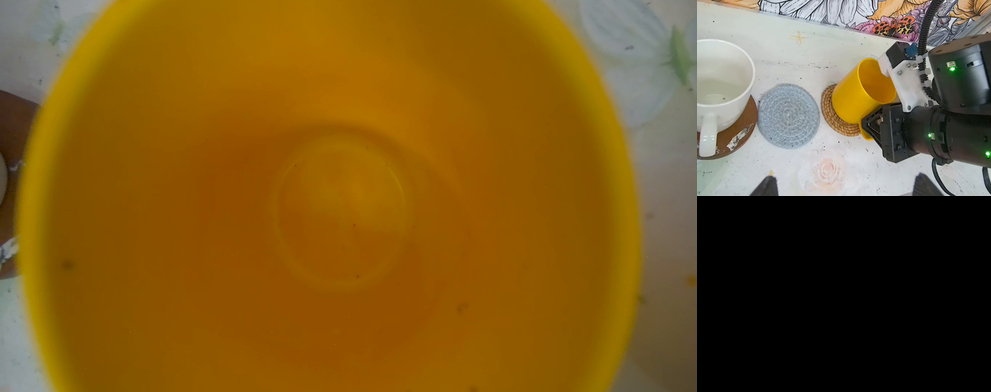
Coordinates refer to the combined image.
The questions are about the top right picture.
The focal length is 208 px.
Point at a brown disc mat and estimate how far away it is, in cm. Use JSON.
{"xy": [742, 129], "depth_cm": 29.9}
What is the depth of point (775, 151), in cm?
31.4
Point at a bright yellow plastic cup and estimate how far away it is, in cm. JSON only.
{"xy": [859, 91], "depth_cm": 32.2}
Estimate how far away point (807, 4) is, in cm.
50.6
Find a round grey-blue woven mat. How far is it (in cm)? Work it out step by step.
Location: (788, 116)
Opposite edges: (788, 149), (789, 83)
Span in the image = sqrt((789 - 788)^2 + (149 - 83)^2) = 66 px
Real span: about 10.8 cm
Distance from the camera = focal length * real span / span in the image = 208 * 10.8 / 66 = 34.0 cm
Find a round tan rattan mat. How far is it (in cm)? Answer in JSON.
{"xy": [833, 116], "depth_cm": 38.9}
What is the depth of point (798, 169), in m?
0.315
